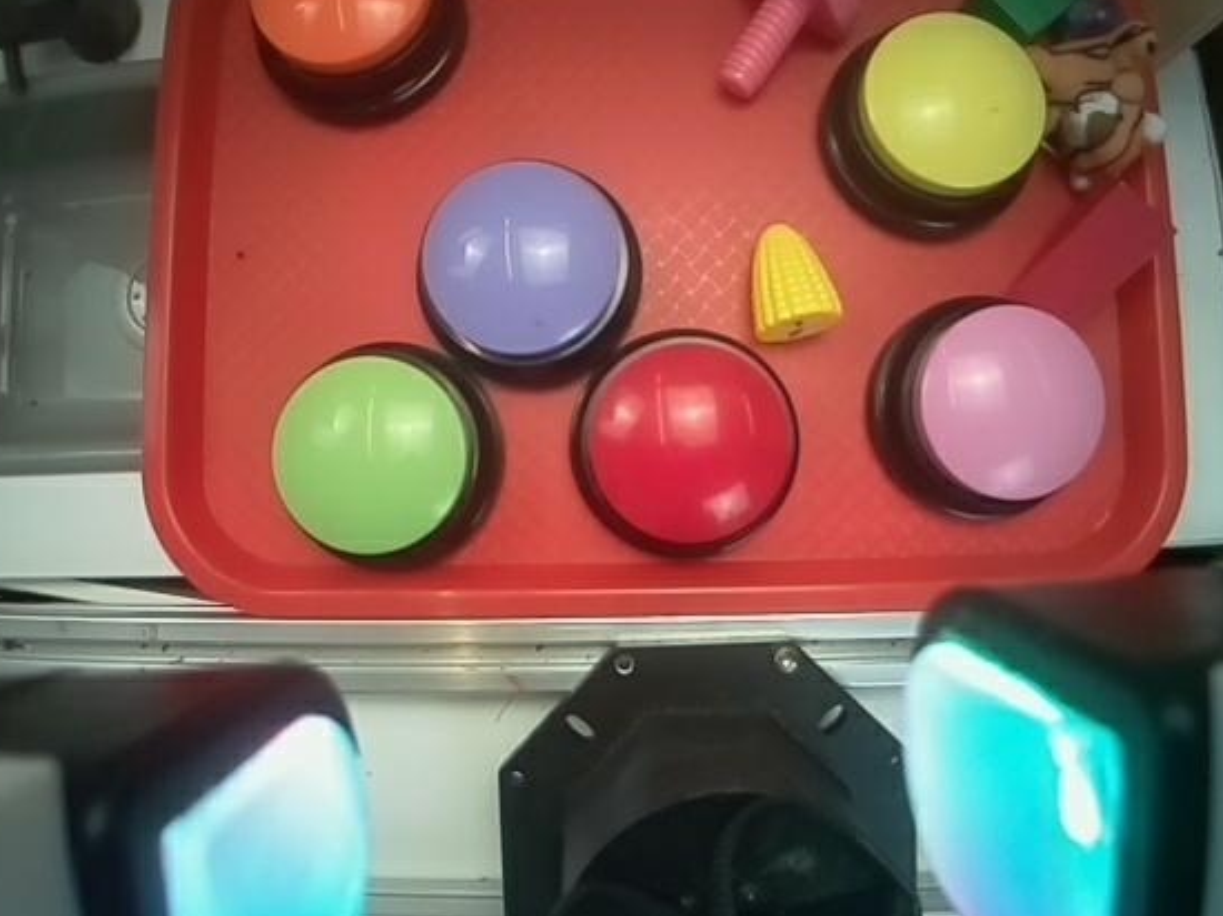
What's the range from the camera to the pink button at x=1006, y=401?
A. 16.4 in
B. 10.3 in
B
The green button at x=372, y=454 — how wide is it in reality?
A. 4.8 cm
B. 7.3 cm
B
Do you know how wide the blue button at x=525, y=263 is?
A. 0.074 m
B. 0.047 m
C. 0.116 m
A
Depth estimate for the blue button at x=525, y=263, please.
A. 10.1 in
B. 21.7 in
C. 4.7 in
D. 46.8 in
A
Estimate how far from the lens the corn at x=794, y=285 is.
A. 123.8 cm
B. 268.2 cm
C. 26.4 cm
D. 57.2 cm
C
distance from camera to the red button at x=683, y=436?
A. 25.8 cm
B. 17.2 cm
A
